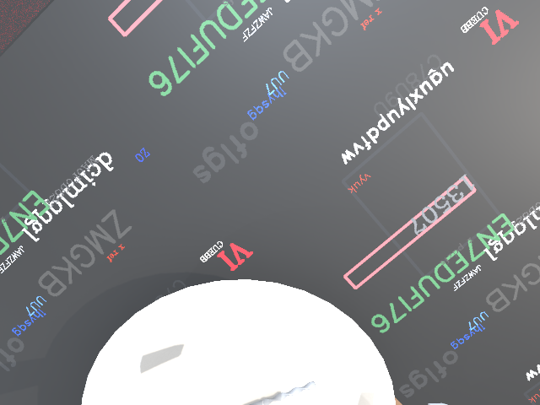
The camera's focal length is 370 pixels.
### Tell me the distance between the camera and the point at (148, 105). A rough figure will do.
0.17 m

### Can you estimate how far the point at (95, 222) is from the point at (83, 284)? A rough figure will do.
0.03 m

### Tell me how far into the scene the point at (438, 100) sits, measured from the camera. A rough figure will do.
0.17 m

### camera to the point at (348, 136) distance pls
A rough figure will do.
0.17 m

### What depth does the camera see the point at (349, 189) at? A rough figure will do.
0.18 m

